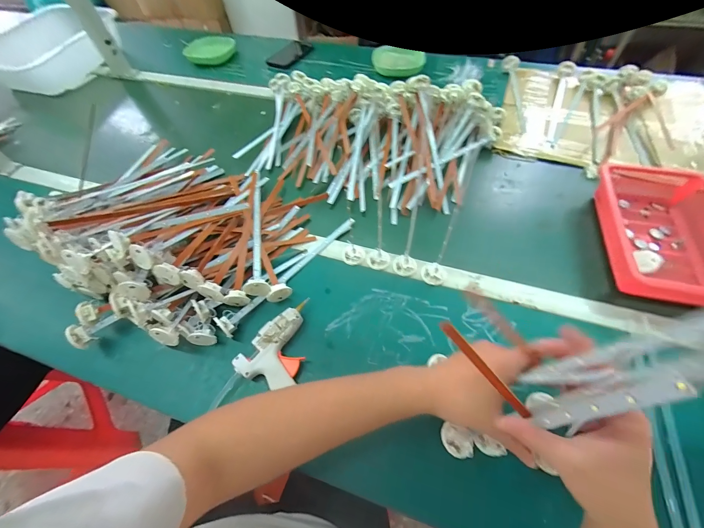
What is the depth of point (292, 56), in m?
0.960
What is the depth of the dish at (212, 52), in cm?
97.6
